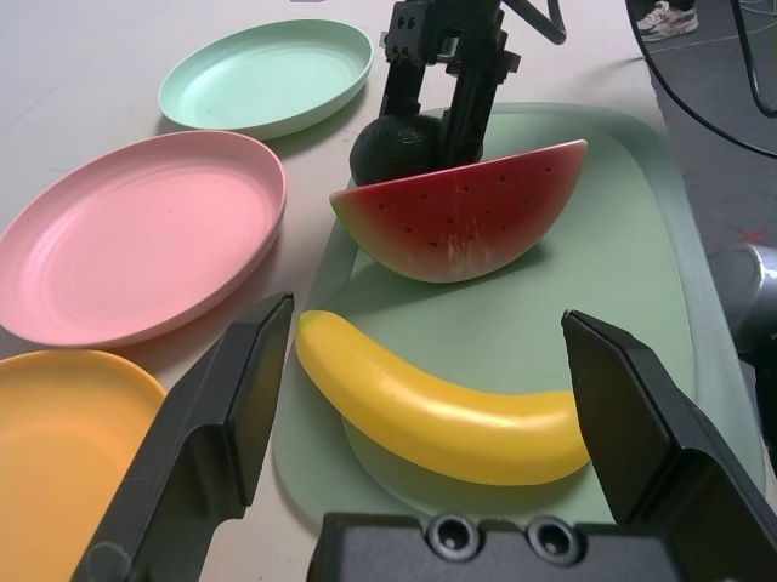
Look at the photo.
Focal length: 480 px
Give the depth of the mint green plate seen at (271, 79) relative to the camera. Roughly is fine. 47 centimetres.
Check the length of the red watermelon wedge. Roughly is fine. 11 centimetres.
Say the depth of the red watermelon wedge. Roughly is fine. 25 centimetres.
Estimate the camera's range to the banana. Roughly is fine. 18 centimetres.
